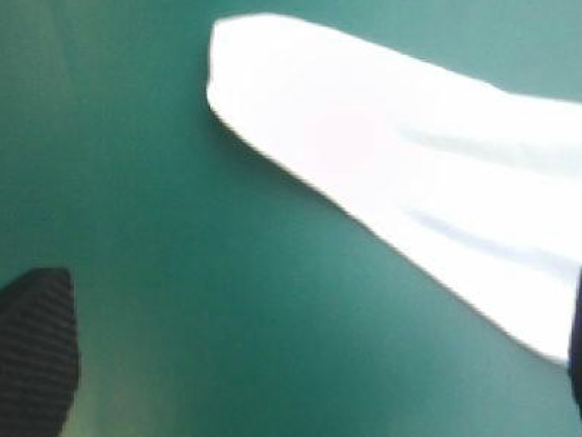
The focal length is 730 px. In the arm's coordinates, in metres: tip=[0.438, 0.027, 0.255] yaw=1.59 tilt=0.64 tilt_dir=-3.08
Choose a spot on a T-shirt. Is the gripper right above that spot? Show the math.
T-shirt: pixel (446, 178)
Where the gripper would land: (343, 327)
Error right in the image ≈ 0.045 m
Error up in the image ≈ 0.059 m
Image right, in the arm's axes = (cos(yaw), sin(yaw)) = (cos(1.59), sin(1.59)) = (-0.019, 1.000)
Image up, in the arm's axes = (-sin(yaw), cos(yaw)) = (-1.000, -0.019)
Move = error right · image right + error up · image up = 0.045 · (-0.019, 1.000) + 0.059 · (-1.000, -0.019) = (-0.060, 0.044) m
Target = tip + move = (0.438, 0.027) + (-0.060, 0.044) = (0.378, 0.071) m
Length of the move = √((-0.060)² + 0.044²) = 0.074 m
Lined up (within 0.02 m)? 0.074 ≥ 0.02, so no
